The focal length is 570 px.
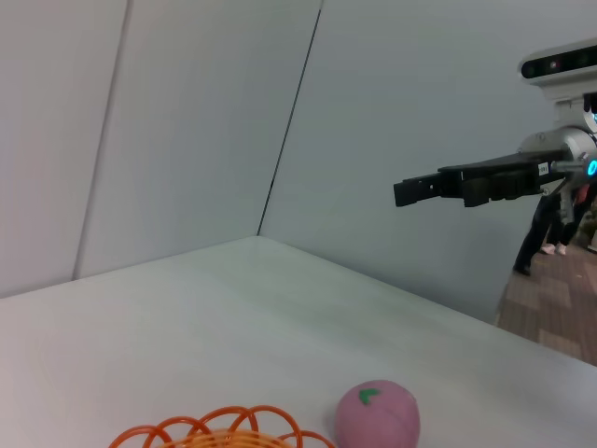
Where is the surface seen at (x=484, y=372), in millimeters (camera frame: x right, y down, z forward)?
(215, 164, 641)

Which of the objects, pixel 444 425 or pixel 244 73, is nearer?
pixel 444 425

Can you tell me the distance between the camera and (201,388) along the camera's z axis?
0.45m

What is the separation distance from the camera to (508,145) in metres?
0.81

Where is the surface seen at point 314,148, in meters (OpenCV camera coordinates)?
(0.036, -0.124, 0.903)

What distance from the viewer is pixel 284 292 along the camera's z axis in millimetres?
708

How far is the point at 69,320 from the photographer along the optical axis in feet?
1.61

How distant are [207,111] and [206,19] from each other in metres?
0.11

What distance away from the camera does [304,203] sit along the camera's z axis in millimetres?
918

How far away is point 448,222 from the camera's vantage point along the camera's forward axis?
33.36 inches

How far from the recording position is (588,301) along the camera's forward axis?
3356mm

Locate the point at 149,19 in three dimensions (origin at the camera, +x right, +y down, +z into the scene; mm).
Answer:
(-136, -198, 547)

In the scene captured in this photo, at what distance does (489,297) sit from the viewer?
2.765 feet

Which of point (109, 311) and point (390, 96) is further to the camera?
point (390, 96)

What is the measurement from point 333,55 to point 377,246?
303 millimetres

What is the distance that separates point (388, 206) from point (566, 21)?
0.34 meters

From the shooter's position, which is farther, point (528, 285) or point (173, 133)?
point (528, 285)

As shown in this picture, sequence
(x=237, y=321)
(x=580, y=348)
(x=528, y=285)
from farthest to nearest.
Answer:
(x=528, y=285), (x=580, y=348), (x=237, y=321)

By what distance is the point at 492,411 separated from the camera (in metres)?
0.55

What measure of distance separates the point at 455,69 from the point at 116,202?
514 millimetres

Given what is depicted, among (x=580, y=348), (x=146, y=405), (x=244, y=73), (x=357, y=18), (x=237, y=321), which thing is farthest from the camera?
(x=580, y=348)

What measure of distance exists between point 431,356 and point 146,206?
1.187 ft

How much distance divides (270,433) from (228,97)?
0.44 metres
